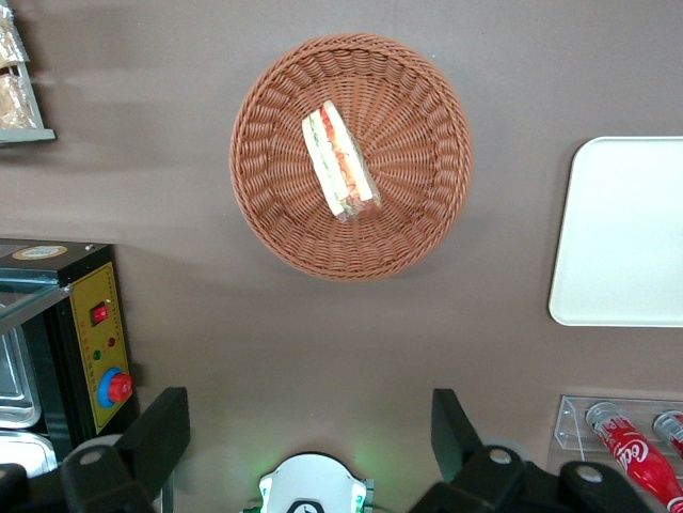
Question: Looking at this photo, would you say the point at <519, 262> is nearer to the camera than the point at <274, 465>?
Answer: yes

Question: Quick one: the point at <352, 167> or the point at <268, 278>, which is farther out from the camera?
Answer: the point at <268, 278>

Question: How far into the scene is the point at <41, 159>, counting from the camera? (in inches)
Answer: 23 in

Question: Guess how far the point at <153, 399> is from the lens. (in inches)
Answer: 27 in

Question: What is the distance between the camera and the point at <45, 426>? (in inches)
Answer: 22 in

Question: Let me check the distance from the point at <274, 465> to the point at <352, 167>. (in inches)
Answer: 22 in

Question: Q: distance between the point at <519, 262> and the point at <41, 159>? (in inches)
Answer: 27 in

